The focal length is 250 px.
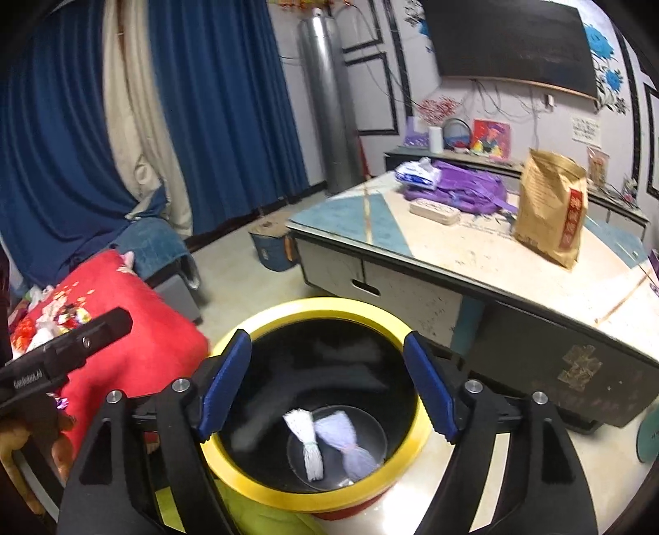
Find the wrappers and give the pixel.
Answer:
(62, 321)

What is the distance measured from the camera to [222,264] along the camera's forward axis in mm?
1617

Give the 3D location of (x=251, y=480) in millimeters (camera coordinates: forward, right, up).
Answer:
(161, -69, -189)

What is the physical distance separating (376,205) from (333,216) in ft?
0.510

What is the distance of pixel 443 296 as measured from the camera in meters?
0.536

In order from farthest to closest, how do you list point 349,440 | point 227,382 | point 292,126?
point 292,126
point 349,440
point 227,382

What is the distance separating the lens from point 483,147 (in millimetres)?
1384

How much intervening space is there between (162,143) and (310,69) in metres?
1.390

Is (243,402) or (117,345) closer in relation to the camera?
(117,345)

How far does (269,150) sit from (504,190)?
185.3 cm

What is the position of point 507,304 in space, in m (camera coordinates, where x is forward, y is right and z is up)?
(0.407, 0.357, -0.068)

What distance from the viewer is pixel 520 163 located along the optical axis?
120.8 centimetres

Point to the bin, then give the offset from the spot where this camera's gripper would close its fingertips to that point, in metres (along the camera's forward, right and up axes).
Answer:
(313, 412), offset (0.296, -0.028, -0.232)

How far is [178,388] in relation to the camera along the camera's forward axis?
0.068 meters

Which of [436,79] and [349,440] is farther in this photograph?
[436,79]

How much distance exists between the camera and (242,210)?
2.017 metres

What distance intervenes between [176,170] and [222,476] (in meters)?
1.949

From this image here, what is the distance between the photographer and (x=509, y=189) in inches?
44.04

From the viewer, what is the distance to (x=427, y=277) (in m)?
0.540
